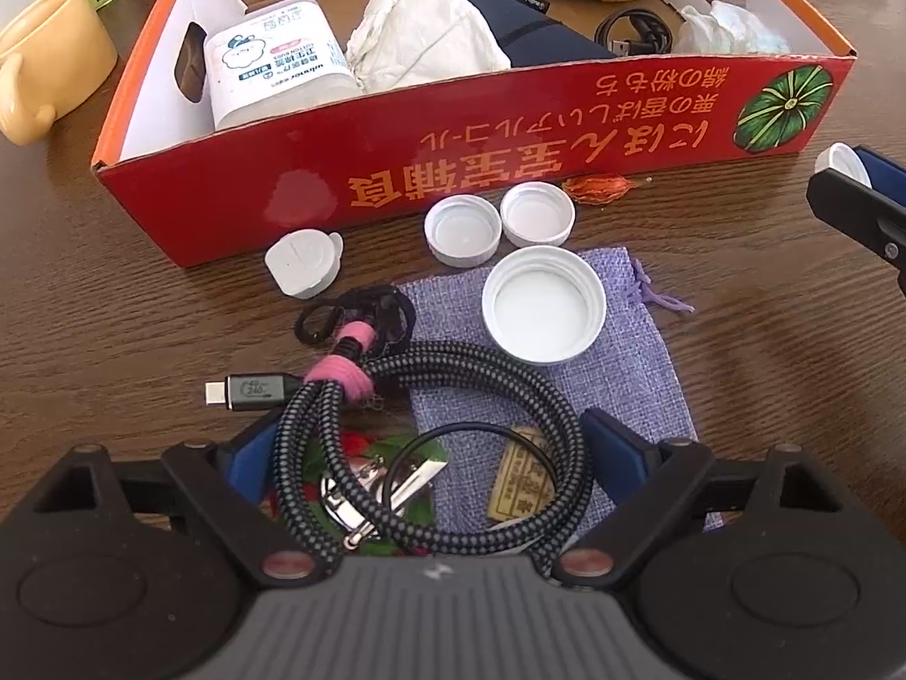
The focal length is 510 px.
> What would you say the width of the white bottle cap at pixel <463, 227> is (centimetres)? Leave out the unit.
3.0
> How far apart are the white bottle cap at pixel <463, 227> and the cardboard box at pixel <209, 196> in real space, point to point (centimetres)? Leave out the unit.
9.8
